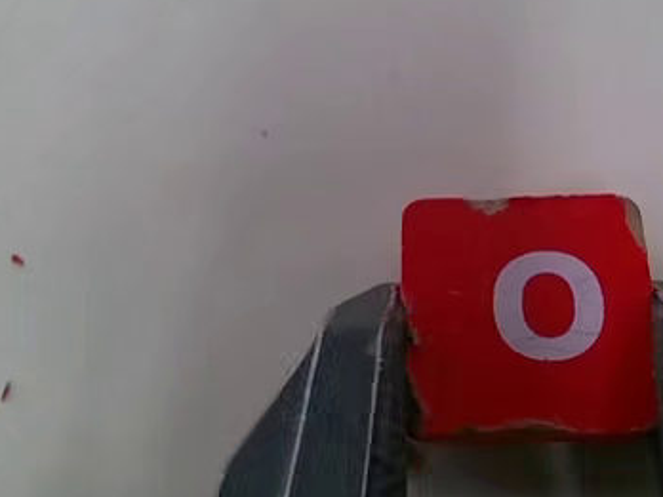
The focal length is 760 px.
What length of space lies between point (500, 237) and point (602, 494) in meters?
0.037

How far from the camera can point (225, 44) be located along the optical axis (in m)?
0.137

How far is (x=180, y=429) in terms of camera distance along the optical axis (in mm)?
108

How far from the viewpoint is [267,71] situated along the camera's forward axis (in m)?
0.133

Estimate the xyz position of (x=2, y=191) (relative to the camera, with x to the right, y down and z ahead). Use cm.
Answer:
(-5.5, -1.0, 13.0)

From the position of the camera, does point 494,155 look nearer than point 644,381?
No

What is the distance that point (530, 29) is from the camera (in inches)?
5.05

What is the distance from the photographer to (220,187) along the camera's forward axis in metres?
0.124

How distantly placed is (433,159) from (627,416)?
0.053 meters

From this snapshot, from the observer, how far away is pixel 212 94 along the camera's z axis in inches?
5.22

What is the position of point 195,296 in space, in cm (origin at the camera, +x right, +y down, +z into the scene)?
(-2.0, 0.7, 11.6)

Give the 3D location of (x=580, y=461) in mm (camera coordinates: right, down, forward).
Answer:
(34, 29, 99)

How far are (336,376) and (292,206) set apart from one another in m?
0.049

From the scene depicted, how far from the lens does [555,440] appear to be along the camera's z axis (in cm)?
9.0

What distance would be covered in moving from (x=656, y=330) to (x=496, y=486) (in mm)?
30

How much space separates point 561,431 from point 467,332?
0.054ft

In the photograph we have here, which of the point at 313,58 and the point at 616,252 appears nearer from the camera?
the point at 616,252

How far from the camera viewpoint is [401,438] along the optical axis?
0.264ft

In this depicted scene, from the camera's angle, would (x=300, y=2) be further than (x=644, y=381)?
Yes

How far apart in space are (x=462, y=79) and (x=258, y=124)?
35mm

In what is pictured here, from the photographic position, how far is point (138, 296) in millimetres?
118
